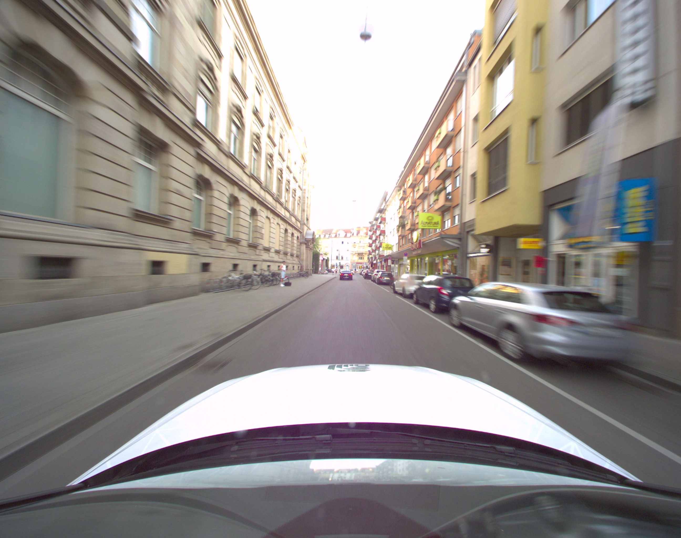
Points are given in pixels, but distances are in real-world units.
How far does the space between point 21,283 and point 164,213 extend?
17.2ft

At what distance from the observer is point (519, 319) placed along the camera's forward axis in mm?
4544

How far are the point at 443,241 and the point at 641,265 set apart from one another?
12.1 meters

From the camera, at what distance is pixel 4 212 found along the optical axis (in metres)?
4.80

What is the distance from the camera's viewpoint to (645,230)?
259 inches

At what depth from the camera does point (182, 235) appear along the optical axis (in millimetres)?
10402

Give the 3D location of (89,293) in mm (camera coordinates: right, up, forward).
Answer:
(-6205, -629, 6177)

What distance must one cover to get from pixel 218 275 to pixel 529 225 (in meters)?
15.3

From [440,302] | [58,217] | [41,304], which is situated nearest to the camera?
[41,304]

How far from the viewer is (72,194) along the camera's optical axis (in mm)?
6320

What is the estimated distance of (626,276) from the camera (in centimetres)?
737

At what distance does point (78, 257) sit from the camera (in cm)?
597

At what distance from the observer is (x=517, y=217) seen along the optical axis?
10.5 metres

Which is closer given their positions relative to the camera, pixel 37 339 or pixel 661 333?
pixel 37 339

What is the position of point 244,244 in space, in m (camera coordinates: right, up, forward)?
(-7.11, 1.64, 18.04)

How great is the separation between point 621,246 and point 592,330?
587 centimetres

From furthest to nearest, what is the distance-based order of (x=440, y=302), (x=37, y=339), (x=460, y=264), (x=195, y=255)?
(x=460, y=264)
(x=195, y=255)
(x=440, y=302)
(x=37, y=339)

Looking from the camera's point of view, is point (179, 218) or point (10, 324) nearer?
point (10, 324)

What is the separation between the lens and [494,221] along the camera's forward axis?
12115 millimetres

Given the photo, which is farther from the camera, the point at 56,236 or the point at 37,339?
the point at 56,236

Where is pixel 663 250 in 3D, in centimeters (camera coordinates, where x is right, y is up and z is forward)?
(783, 41, 628)

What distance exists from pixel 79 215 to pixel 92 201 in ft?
1.55

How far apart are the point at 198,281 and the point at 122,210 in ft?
14.3
